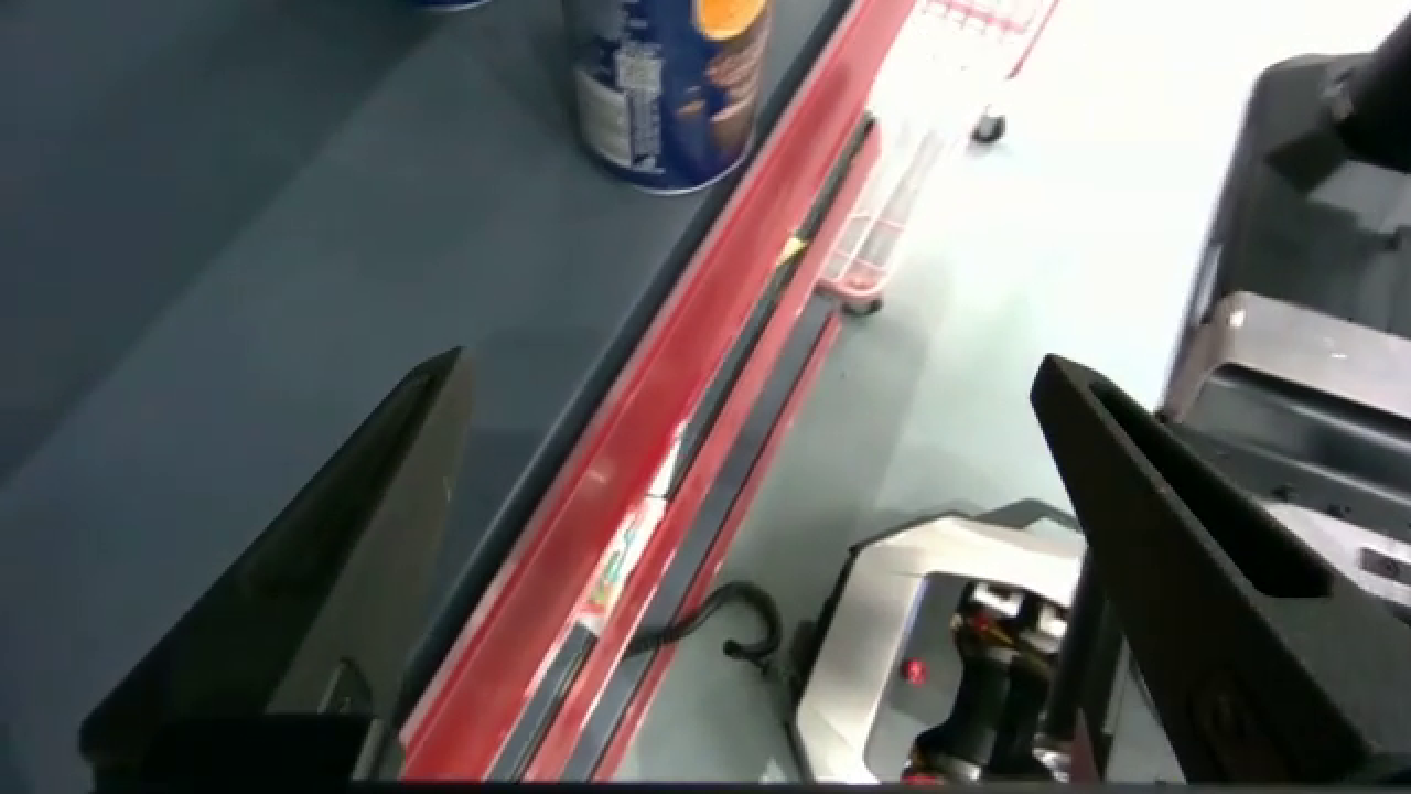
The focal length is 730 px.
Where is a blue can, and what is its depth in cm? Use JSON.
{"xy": [669, 54], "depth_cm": 21.7}
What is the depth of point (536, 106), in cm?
28.9
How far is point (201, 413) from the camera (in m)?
0.238
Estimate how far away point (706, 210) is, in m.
0.274
